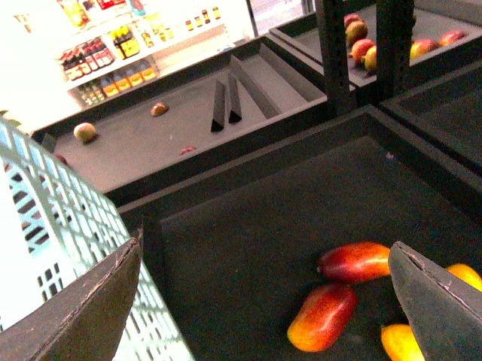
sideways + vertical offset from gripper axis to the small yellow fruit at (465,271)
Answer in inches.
right: 11.9, down: 9.5

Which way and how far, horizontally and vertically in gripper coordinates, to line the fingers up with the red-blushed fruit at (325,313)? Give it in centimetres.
right: 11.3, down: 30.7

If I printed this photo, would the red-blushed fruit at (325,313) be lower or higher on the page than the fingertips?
lower

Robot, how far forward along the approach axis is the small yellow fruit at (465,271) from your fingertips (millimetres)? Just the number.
221

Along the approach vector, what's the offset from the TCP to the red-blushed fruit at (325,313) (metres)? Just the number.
0.202

